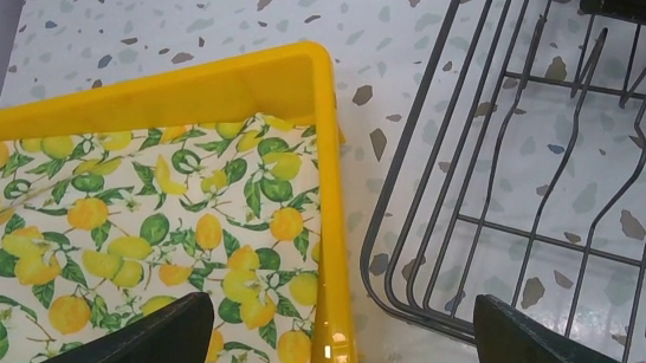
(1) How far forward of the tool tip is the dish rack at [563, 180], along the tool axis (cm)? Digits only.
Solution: 14.1
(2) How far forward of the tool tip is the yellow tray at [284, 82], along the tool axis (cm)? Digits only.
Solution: 20.5
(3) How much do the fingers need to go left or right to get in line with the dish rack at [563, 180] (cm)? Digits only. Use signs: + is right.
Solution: 13.6
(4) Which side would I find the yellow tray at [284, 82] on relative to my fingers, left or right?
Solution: left
